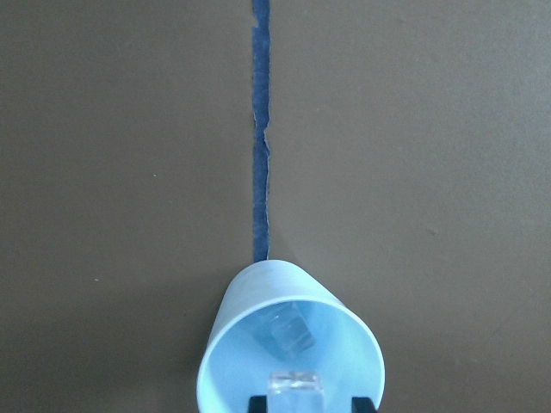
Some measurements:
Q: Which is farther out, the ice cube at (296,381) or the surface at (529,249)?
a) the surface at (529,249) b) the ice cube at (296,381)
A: a)
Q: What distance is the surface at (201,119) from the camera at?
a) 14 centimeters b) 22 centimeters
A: b)
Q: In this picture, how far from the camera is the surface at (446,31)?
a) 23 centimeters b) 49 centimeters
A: a)
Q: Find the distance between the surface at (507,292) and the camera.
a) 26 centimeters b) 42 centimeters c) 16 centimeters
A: a)
